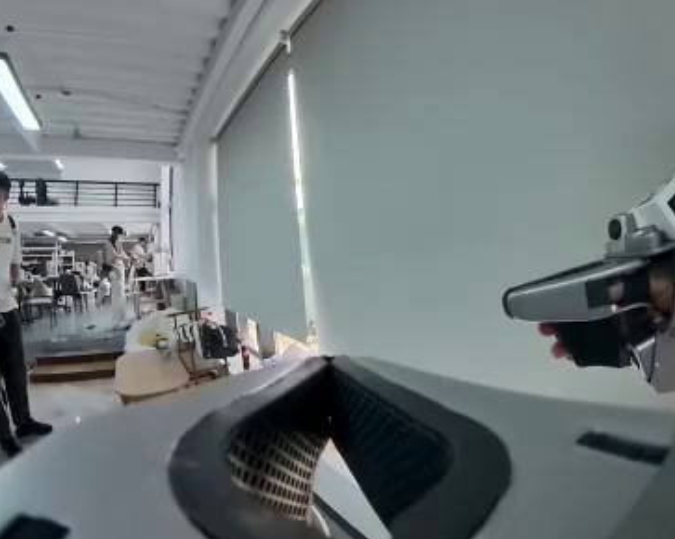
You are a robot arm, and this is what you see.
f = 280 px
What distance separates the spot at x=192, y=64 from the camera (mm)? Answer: 1836 millimeters
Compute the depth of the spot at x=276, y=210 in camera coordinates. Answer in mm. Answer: 1682 millimeters
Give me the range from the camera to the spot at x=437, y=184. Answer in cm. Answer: 83.3 centimeters
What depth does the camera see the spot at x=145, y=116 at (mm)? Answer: 2467 millimeters
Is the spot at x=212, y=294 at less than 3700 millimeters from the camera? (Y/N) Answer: Y
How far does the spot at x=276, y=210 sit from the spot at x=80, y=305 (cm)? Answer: 551.4 centimeters
